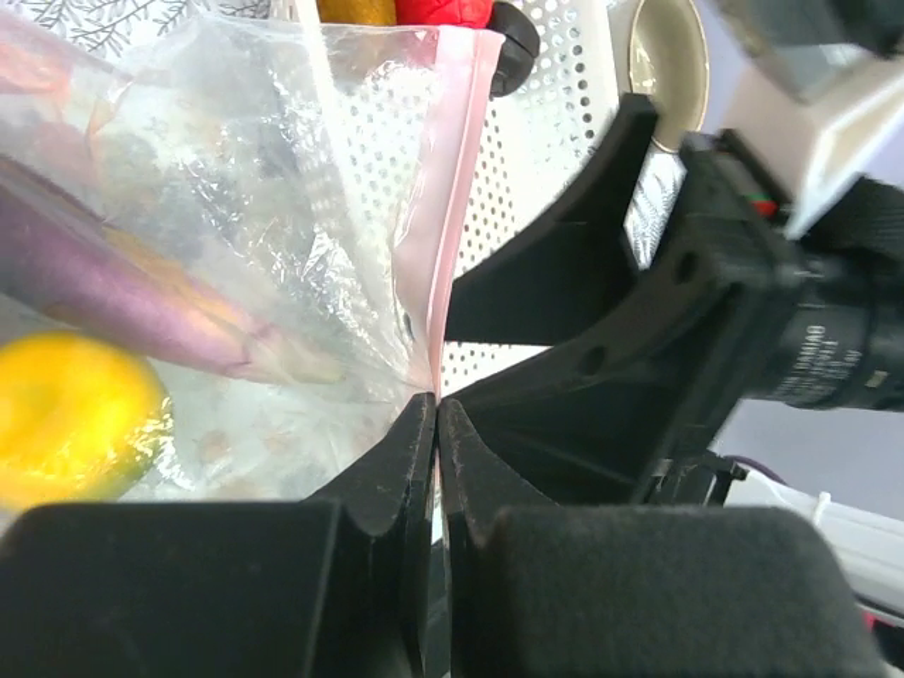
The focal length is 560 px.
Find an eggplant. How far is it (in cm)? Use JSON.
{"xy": [76, 269], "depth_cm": 19.8}
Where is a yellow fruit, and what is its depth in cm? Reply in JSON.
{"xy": [86, 423], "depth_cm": 20.4}
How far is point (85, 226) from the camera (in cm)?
20.9
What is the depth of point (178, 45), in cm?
28.6
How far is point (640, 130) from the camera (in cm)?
17.8
